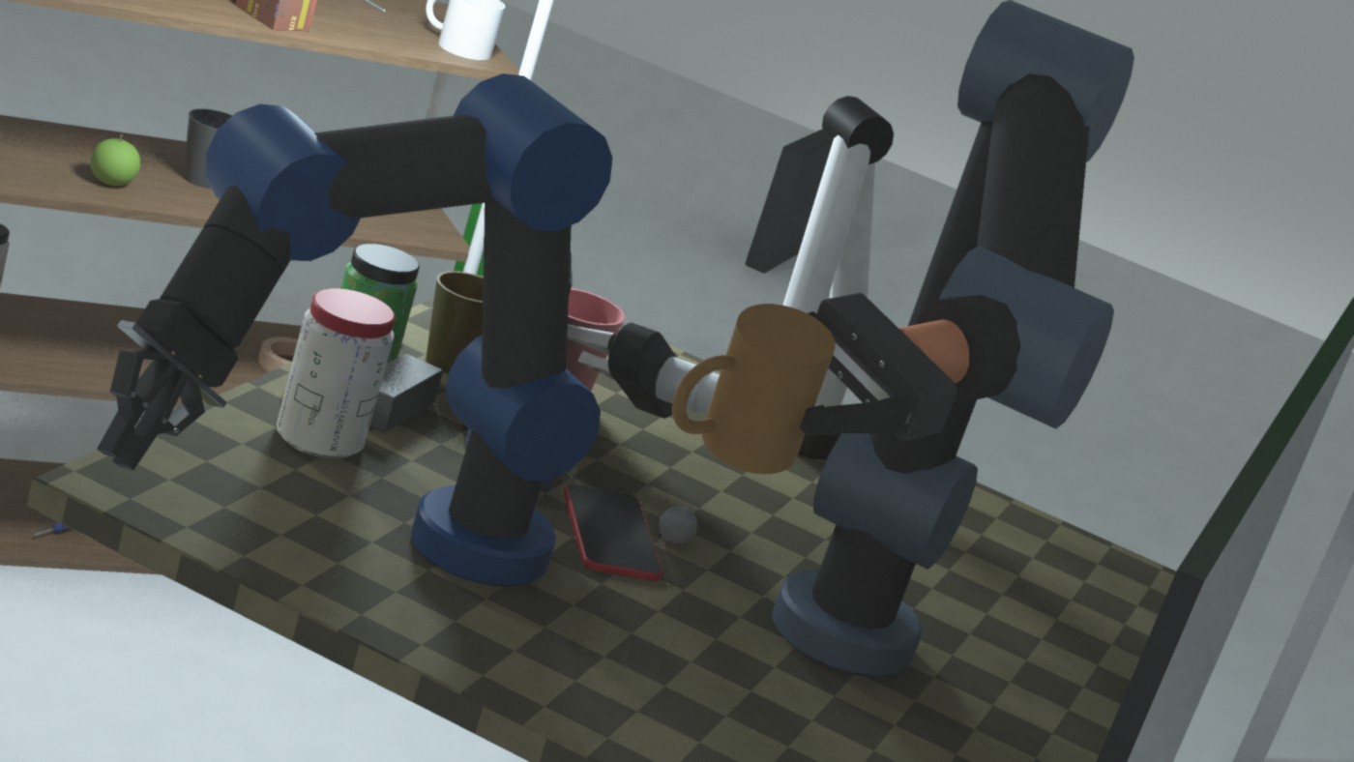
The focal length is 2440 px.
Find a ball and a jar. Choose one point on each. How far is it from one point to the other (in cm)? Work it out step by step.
Ball: pixel (678, 524), depth ≈ 229.7 cm
Jar: pixel (336, 373), depth ≈ 222.5 cm
Offset across the image ≈ 34.4 cm
Depth offset = 229.7 - 222.5 = 7.2 cm
Total distance = sqrt(offset across the image^2 + depth offset^2) = sqrt(34.4^2 + 7.2^2) = 35.1 cm
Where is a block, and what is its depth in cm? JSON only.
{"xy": [404, 392], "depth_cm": 235.8}
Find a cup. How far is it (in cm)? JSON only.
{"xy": [454, 317], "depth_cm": 249.8}
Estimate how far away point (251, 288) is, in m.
1.955
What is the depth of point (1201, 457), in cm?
543.8
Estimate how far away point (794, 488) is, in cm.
252.0
